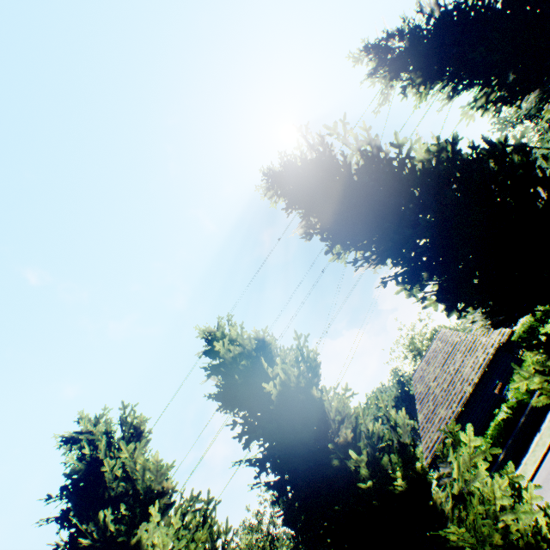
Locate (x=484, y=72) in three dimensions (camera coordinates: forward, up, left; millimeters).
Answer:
(7680, 5652, -5844)

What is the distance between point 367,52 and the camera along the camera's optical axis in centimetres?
961

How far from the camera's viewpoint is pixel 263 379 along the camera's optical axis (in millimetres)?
6527

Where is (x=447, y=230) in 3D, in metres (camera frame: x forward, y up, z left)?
(5.26, 0.85, -3.30)

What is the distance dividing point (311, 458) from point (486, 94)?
397 inches

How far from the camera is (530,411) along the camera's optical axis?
54.5 ft

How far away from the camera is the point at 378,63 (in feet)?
30.9

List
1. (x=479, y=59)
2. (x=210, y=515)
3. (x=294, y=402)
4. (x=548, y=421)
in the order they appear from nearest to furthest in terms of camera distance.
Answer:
(x=294, y=402) → (x=479, y=59) → (x=210, y=515) → (x=548, y=421)

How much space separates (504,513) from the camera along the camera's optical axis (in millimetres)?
3600

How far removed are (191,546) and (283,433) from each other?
3843mm

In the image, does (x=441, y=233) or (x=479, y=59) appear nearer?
(x=441, y=233)

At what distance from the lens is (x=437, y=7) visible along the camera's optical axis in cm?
809

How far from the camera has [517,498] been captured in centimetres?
445

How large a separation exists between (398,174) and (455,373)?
22.9 meters

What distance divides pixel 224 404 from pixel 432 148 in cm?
725

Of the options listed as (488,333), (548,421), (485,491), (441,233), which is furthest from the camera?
(488,333)

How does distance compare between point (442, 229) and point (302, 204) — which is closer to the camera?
point (442, 229)

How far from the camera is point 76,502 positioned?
22.8 feet

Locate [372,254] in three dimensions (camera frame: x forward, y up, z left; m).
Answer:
(7.41, 0.54, -2.63)

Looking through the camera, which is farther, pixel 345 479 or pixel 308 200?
pixel 308 200

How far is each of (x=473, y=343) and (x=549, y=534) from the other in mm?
23028

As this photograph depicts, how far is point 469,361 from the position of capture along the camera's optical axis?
872 inches

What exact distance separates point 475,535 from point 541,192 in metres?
69.3
